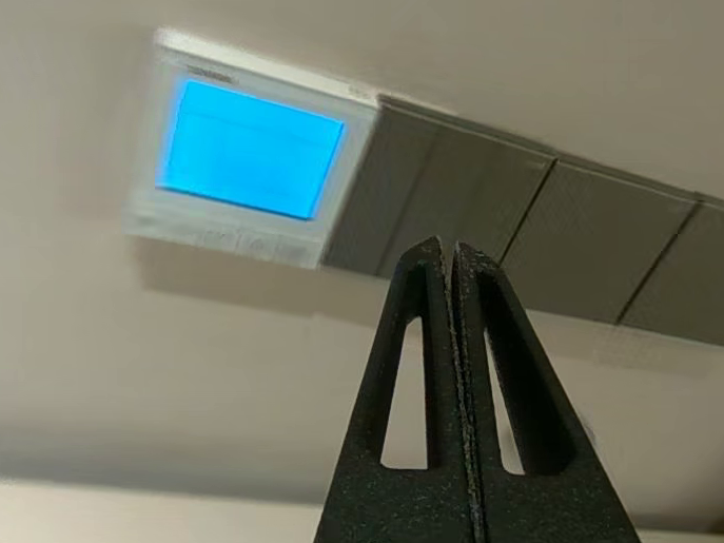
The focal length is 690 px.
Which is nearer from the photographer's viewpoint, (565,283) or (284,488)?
(565,283)

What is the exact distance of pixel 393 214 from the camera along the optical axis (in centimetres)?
31.2

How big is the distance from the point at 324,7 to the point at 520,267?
0.503 ft

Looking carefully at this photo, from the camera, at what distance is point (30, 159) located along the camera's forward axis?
0.30m

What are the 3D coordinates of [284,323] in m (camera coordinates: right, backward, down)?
(-0.041, -0.365, 0.027)

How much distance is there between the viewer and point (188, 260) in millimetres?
335

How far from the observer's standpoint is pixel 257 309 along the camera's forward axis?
0.36 meters

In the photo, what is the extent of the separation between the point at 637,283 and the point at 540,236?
67 mm

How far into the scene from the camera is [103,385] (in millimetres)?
380

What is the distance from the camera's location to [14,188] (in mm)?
303

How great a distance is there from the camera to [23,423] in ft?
1.28

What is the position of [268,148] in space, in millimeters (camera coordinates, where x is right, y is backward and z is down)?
(-38, -285, -51)

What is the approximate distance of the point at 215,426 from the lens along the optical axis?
1.338 feet

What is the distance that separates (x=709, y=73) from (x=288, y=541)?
0.34 m

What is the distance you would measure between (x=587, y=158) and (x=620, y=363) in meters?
0.15

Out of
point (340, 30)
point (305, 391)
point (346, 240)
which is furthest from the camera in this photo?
point (305, 391)

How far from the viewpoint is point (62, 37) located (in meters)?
0.27

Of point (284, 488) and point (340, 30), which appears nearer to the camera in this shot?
point (340, 30)

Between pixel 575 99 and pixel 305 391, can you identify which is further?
pixel 305 391

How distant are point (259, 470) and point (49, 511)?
0.399 feet

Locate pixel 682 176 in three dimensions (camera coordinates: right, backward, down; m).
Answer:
(0.158, -0.331, -0.047)

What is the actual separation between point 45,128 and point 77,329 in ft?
0.37

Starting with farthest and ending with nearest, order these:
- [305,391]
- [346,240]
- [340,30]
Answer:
[305,391]
[346,240]
[340,30]
